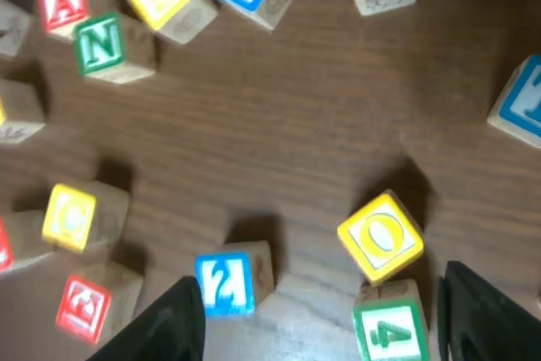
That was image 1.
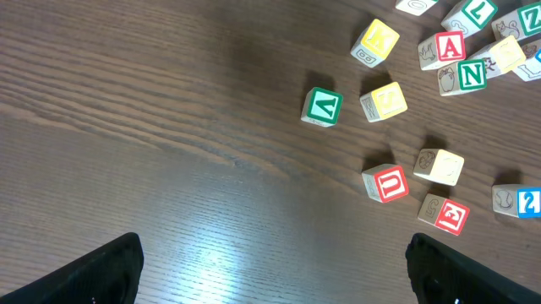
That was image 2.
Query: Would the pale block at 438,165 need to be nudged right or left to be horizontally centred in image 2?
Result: Left.
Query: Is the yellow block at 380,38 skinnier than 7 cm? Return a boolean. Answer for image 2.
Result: True
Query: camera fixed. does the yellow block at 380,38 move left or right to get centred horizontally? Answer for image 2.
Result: Left.
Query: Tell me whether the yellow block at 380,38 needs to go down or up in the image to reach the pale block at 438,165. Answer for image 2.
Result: Down.
